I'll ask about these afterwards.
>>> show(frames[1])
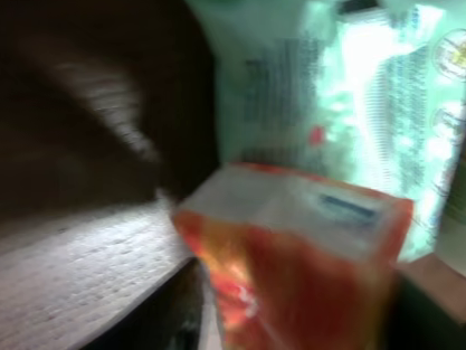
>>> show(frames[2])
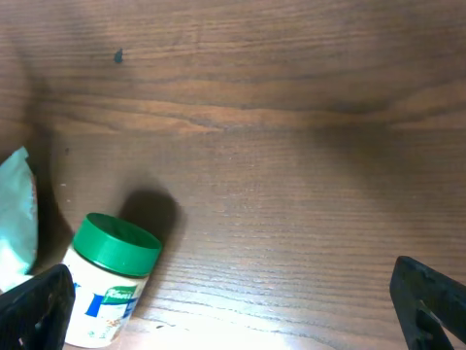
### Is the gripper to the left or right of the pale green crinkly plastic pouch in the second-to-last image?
left

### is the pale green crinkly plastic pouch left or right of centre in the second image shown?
left

